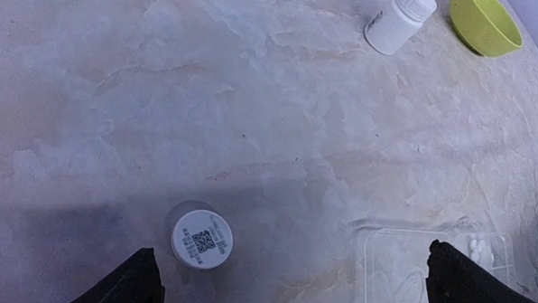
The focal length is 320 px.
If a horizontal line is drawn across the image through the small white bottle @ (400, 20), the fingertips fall below it.
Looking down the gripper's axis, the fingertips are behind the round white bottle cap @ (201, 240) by 22 mm.
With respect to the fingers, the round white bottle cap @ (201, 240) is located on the left.
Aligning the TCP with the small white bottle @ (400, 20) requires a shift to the right.
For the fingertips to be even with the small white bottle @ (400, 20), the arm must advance 165 mm.
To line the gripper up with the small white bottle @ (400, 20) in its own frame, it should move 81 mm to the right and 49 mm up.
